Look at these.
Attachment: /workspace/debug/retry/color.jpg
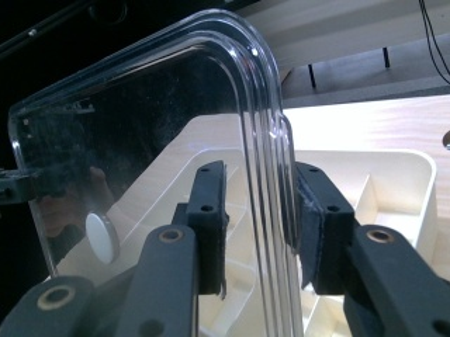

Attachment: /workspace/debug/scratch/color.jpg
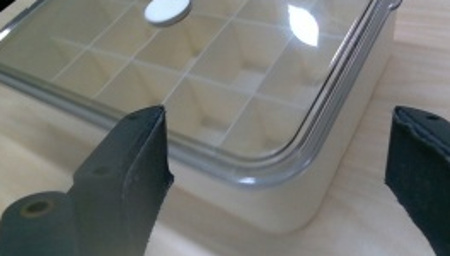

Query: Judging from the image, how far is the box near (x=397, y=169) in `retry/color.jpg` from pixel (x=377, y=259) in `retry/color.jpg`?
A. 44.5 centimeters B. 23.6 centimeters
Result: B
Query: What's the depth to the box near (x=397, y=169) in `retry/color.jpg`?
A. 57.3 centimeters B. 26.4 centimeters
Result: B
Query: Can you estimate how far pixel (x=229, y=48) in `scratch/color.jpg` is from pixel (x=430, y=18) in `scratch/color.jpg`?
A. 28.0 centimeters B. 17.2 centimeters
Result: B
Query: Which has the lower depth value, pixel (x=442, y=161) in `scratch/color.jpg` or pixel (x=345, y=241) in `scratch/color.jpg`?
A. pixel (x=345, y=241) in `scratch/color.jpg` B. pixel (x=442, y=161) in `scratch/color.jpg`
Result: B
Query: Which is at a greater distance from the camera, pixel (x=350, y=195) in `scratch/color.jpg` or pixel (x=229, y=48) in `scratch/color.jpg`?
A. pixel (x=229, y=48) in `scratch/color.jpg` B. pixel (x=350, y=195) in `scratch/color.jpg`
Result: A
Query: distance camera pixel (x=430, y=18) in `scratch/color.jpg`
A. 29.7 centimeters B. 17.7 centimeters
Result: A
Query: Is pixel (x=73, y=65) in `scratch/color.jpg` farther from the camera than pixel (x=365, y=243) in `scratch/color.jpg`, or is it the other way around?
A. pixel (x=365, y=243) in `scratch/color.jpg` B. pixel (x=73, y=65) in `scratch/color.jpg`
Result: B
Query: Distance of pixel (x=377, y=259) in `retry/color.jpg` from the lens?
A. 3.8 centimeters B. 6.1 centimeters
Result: B
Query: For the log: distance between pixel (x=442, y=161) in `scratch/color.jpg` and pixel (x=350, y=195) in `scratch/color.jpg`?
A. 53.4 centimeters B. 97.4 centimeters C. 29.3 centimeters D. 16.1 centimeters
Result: D
